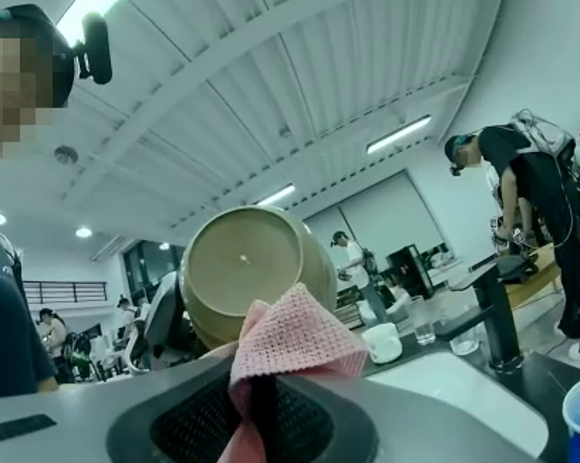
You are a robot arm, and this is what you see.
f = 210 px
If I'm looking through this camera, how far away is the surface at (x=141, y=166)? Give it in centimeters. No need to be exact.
204 centimeters

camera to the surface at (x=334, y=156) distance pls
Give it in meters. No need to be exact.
3.70 meters

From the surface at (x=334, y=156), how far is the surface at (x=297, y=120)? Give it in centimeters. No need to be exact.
130 centimeters

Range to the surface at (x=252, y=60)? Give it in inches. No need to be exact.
64 inches

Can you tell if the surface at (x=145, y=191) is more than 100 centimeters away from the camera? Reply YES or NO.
YES

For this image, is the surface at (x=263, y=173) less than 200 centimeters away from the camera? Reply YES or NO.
NO

